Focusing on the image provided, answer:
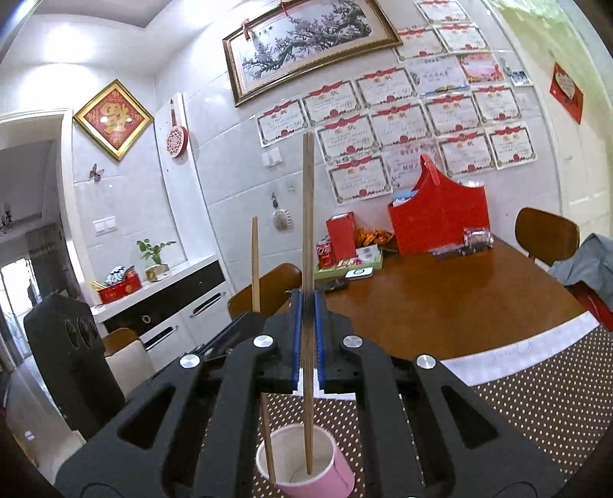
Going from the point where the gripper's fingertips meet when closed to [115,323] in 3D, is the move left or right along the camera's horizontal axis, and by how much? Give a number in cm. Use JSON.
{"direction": "left", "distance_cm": 87.9}

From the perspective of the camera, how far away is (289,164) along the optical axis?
1223 mm

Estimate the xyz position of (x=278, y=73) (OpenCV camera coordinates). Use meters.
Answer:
(-0.174, -0.943, 1.125)

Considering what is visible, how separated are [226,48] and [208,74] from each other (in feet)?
0.740

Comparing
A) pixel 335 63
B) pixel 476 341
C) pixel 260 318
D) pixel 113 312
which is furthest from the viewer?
pixel 335 63

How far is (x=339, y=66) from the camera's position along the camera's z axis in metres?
1.014

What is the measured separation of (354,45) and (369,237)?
40.83 inches

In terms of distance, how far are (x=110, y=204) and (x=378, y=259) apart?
1528 mm

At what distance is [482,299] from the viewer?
1.424 feet

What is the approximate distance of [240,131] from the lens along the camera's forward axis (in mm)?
1283

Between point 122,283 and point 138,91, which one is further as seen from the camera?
point 138,91

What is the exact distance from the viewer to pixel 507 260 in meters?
0.533

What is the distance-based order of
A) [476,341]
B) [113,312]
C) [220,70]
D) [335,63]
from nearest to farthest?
[476,341]
[113,312]
[335,63]
[220,70]

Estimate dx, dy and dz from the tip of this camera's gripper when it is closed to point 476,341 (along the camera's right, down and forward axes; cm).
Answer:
(31.0, 15.6, 19.7)

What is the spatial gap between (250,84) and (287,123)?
39.1 centimetres

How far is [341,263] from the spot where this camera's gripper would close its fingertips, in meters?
0.873

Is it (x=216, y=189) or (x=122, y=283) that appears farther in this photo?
(x=216, y=189)

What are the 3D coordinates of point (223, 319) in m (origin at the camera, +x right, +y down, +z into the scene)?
(-0.563, 0.546, 1.434)

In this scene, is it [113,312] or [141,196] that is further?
[141,196]

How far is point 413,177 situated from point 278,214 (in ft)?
2.425

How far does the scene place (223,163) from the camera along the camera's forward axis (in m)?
1.368

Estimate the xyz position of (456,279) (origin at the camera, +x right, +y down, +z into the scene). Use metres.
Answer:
(0.422, 0.120, 0.573)

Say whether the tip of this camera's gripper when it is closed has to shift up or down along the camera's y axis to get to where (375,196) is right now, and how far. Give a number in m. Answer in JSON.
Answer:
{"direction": "up", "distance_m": 0.233}

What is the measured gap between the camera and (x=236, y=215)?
1.411 metres

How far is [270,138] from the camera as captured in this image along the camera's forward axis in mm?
1229

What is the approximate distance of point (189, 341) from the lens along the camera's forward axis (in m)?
1.116

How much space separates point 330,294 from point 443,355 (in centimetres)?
47.6
